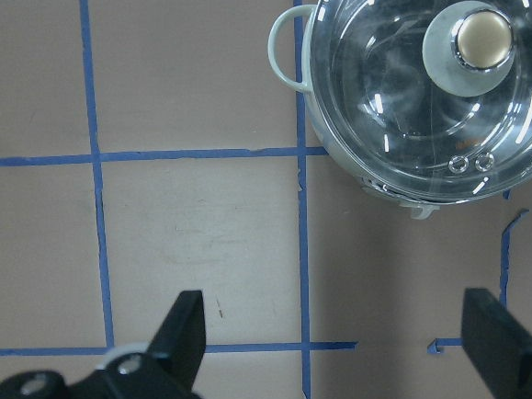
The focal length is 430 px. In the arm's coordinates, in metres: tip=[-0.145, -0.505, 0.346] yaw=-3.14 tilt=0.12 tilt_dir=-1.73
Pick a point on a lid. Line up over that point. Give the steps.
Lid: pixel (450, 81)
Going straight down, the gripper lands at: (313, 205)
Offset right in the image ≈ 0.098 m
Offset up in the image ≈ 0.108 m
Image right, in the arm's axes = (cos(yaw), sin(yaw)) = (cos(-3.14), sin(-3.14)) = (-1.000, -0.002)
Image up, in the arm's axes = (-sin(yaw), cos(yaw)) = (0.002, -1.000)
Move = offset right * image right + offset up * image up = 0.098 * (-1.000, -0.002) + 0.108 * (0.002, -1.000) = (-0.098, -0.108) m
Target = tip + move = (-0.145, -0.505) + (-0.098, -0.108) = (-0.243, -0.613) m
Length of the move = sqrt((-0.098)^2 + (-0.108)^2) = 0.146 m
Already lined up (within 0.02 m)? 0.146 >= 0.02, so no
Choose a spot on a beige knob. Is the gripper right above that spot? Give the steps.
Beige knob: pixel (484, 35)
Going straight down, the gripper lands at: (313, 205)
Offset right in the image ≈ 0.114 m
Offset up in the image ≈ 0.135 m
Image right, in the arm's axes = (cos(yaw), sin(yaw)) = (cos(-3.14), sin(-3.14)) = (-1.000, -0.002)
Image up, in the arm's axes = (-sin(yaw), cos(yaw)) = (0.002, -1.000)
Move = offset right * image right + offset up * image up = 0.114 * (-1.000, -0.002) + 0.135 * (0.002, -1.000) = (-0.114, -0.135) m
Target = tip + move = (-0.145, -0.505) + (-0.114, -0.135) = (-0.259, -0.640) m
Length of the move = sqrt((-0.114)^2 + (-0.135)^2) = 0.177 m
Lined up (within 0.02 m)? 0.177 >= 0.02, so no
